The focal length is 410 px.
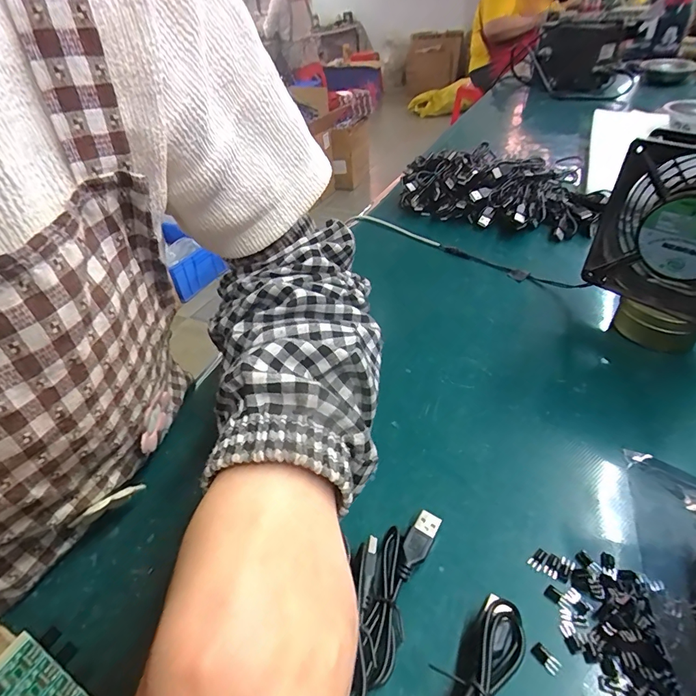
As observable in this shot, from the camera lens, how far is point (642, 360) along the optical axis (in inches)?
13.56

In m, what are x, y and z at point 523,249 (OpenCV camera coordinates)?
(0.204, -0.115, 0.481)

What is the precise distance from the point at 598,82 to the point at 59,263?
133.2 cm

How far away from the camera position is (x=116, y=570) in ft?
0.77

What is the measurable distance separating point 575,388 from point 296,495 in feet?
0.81

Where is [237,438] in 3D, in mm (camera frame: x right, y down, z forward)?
(-48, 39, 180)

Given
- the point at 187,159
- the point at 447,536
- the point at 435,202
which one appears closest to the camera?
the point at 187,159

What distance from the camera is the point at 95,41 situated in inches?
6.02

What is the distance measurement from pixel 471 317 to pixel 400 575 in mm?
249

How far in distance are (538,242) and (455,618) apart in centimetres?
42.0

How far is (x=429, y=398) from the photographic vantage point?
0.32m

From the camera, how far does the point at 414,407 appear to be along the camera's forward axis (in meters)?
0.32

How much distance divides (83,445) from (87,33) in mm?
164

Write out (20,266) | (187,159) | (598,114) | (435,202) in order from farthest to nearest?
(598,114)
(435,202)
(187,159)
(20,266)

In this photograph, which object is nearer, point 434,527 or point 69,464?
point 69,464

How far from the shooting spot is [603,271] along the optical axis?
13.74 inches

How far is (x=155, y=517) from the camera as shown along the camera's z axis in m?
0.25

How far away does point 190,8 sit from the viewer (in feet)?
0.62

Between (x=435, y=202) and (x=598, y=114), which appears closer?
(x=435, y=202)

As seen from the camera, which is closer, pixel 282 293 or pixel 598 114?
pixel 282 293

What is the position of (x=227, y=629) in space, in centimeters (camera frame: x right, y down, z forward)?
(-3.4, 8.0, 11.8)

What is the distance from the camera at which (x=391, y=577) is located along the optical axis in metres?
0.22

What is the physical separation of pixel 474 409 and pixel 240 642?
0.760ft
